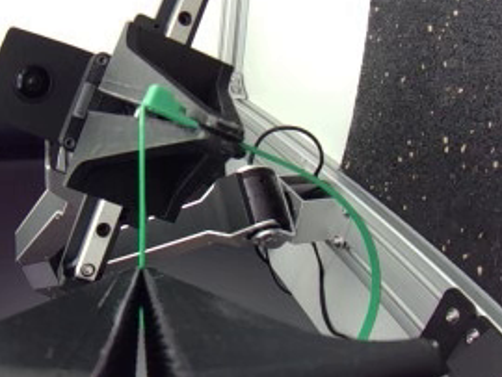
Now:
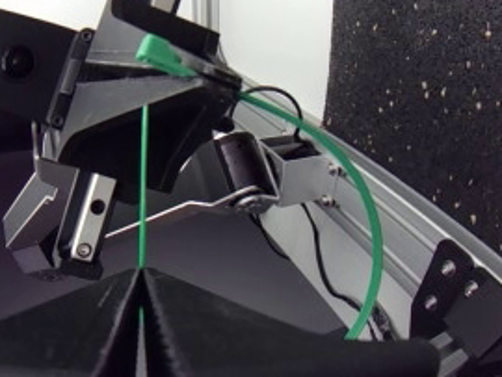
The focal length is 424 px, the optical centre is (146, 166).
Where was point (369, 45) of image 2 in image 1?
[395, 96]
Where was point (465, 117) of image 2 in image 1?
[481, 174]
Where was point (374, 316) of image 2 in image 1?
hidden
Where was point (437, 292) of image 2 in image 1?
[440, 337]
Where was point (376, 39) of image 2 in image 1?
[403, 91]
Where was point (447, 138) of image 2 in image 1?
[462, 192]
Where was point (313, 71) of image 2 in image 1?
[337, 115]
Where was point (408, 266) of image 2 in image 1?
[412, 310]
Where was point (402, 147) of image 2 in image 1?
[417, 197]
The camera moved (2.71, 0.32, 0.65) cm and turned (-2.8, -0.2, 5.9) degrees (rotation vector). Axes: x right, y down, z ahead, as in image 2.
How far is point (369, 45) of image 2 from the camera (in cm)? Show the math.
In image 1: (395, 96)
Lens distortion: too large to triangulate
Depth ≈ 36.8 cm
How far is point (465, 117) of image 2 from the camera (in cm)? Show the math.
In image 1: (481, 174)
Lens distortion: too large to triangulate
Depth ≈ 26.7 cm
